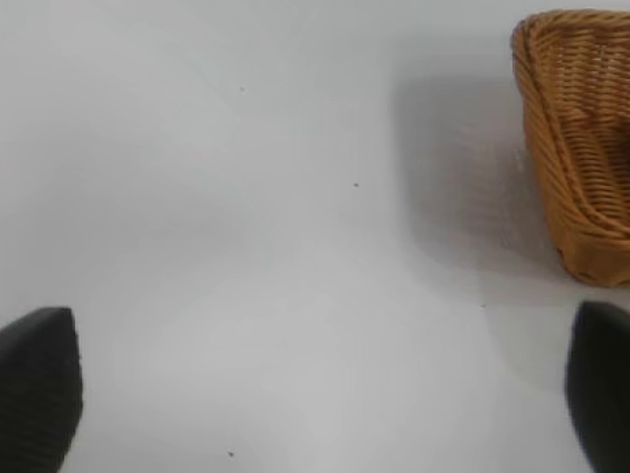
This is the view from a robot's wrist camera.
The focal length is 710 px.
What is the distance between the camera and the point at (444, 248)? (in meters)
Approx. 0.453 m
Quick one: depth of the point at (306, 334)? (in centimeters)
Approx. 41.1 cm
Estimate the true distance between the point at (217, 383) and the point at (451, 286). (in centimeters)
Approx. 15.3 cm
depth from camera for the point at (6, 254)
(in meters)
Approx. 0.434 m
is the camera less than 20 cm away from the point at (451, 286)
Nope
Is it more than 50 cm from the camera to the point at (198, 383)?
Nope
